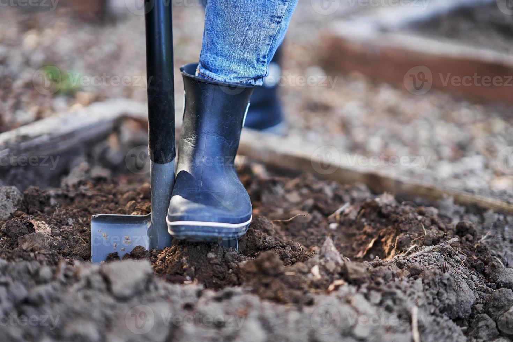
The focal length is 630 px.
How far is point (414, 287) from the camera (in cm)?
81.1
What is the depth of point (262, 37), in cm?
84.9
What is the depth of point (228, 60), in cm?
86.1
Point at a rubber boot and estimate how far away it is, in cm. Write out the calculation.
Location: (210, 162)
Endpoints: (207, 240), (213, 80)
Span in the image = √((213 − 207)² + (240 − 80)²) = 160 px
True span ≈ 22.6 cm
Distance = focal length × true span ÷ span in the image = 630 × 22.6 ÷ 160 = 89.0 cm
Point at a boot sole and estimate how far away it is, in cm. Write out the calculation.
Location: (206, 230)
Endpoints: (167, 230), (247, 230)
Span in the image = 247 − 167 = 80 px
True span ≈ 10.5 cm
Distance = focal length × true span ÷ span in the image = 630 × 10.5 ÷ 80 = 82.7 cm
